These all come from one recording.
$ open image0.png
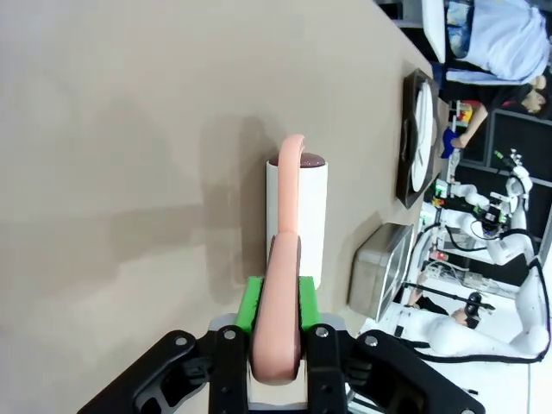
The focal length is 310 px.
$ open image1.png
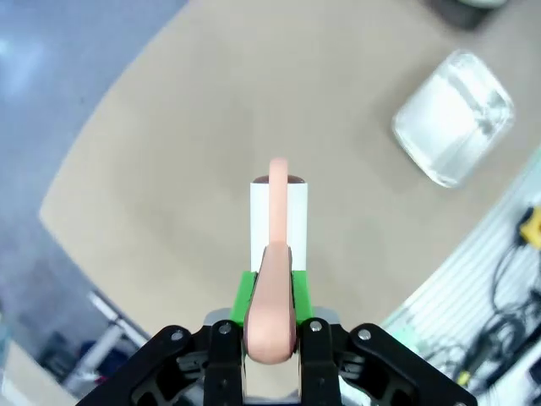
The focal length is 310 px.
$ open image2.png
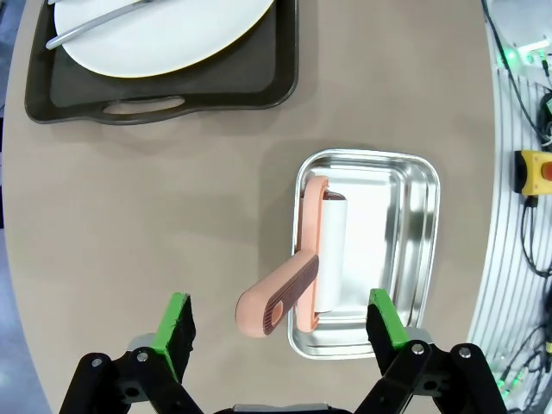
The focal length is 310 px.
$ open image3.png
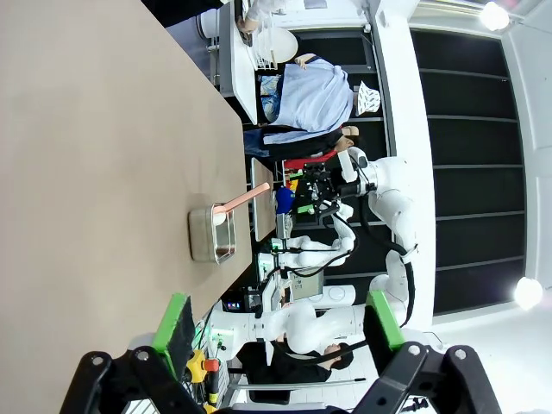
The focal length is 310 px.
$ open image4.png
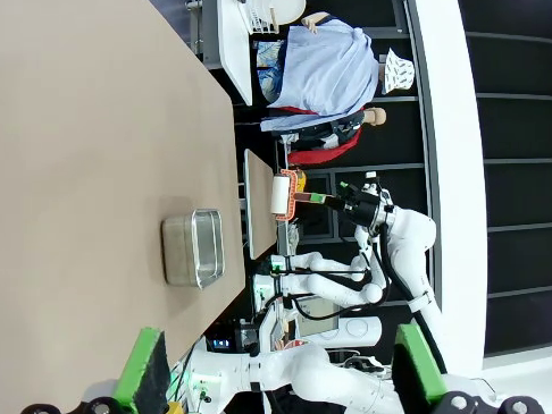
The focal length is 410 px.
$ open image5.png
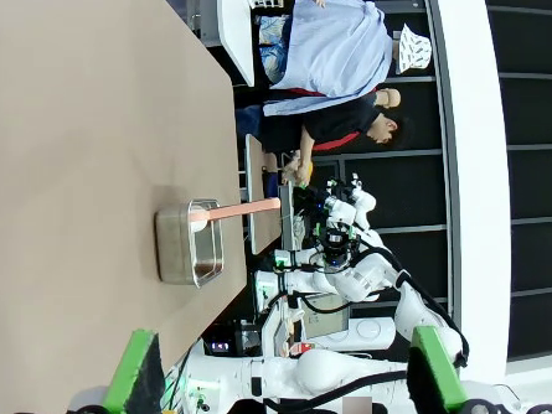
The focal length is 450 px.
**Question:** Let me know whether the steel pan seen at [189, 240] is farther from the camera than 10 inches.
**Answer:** yes

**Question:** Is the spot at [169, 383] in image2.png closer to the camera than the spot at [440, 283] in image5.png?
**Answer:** yes

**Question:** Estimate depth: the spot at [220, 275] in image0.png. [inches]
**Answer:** ~8.5 inches

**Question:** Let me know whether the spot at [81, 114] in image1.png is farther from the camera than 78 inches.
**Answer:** no

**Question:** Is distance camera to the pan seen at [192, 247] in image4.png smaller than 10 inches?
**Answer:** no

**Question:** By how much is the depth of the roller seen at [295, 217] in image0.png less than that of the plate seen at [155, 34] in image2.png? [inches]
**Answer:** 2.3 inches

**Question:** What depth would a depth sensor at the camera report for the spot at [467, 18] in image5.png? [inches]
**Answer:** ~165.6 inches

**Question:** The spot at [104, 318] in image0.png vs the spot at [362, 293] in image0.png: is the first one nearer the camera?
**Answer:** yes

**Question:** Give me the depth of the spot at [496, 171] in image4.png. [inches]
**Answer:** ~169.8 inches

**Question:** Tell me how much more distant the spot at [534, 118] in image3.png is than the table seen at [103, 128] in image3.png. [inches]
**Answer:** ~127.6 inches

